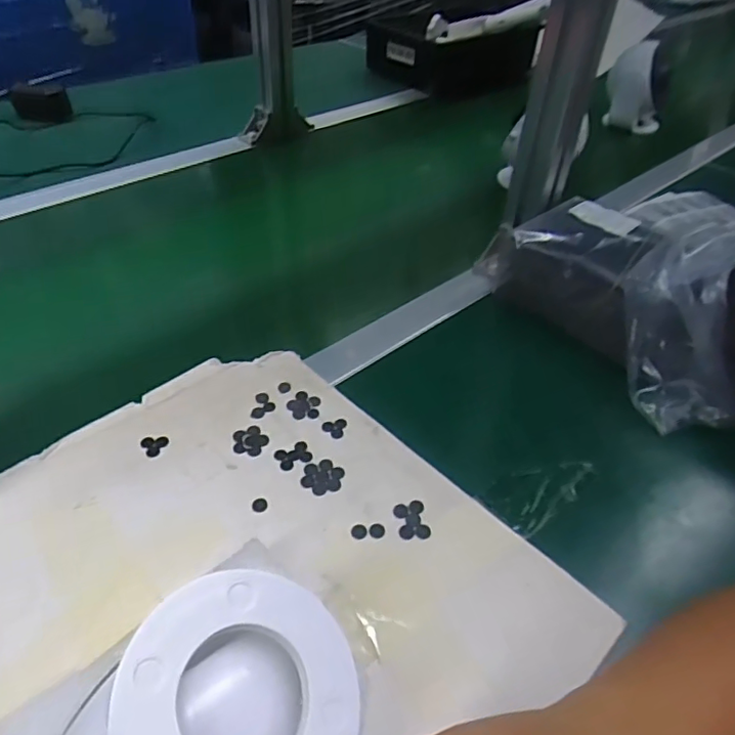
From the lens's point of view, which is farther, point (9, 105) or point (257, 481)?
point (9, 105)

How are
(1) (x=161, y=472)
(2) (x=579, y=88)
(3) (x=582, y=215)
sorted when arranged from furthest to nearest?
(3) (x=582, y=215), (2) (x=579, y=88), (1) (x=161, y=472)

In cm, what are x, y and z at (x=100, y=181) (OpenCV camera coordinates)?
(-34.5, -24.0, 75.0)

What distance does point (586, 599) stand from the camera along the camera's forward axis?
1.162ft

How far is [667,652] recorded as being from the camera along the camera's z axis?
0.258 meters

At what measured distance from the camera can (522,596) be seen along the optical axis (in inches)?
14.03

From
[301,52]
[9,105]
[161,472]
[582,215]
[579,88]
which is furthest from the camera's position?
[301,52]

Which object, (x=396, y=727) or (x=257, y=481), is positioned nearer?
(x=396, y=727)

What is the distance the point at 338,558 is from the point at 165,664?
17.8 cm

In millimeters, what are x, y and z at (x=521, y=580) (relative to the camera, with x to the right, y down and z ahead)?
(97, 134, 364)

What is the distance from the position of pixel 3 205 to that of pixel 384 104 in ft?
2.023

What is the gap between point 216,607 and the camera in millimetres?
211

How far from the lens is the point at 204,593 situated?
212mm

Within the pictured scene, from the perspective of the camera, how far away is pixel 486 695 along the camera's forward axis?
311 mm

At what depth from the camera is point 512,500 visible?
41.0cm

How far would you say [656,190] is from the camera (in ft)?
2.589

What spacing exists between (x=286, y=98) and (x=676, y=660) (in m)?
0.820

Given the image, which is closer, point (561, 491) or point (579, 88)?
point (561, 491)

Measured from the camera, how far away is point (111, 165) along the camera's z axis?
2.514 feet

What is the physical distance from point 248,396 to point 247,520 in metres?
0.111

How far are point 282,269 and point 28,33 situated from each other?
59.3 cm

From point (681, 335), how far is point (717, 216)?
1.393 ft

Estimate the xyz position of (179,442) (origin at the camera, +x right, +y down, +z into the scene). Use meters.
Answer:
(-0.138, 0.055, 0.425)
